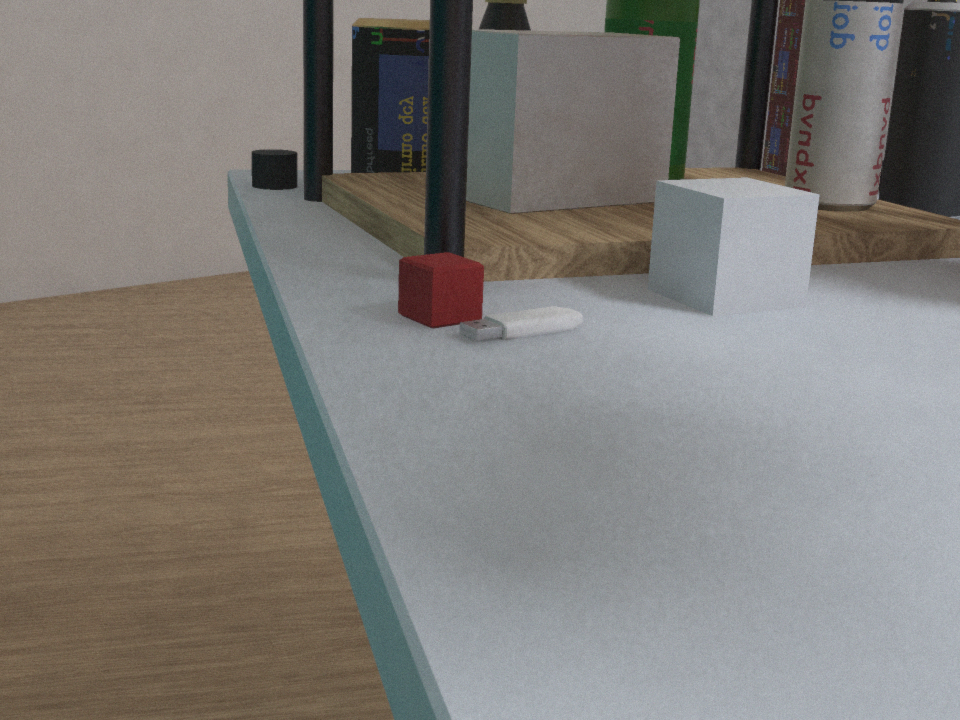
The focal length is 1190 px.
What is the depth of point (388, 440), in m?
0.350
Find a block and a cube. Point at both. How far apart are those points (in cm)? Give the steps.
Block: at (440, 289), depth ≈ 46.6 cm
Cube: at (732, 244), depth ≈ 50.1 cm
Gap across the image ≈ 12.3 cm
Depth gap = 50.1 - 46.6 = 3.5 cm
Straight-line distance = √(gap across the image² + depth gap²) = √(12.3² + 3.5²) = 12.8 cm
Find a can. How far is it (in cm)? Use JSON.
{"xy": [925, 113], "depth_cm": 73.7}
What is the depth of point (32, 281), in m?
3.008
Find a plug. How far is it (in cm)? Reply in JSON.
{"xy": [522, 323], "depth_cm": 45.9}
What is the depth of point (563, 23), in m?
3.976
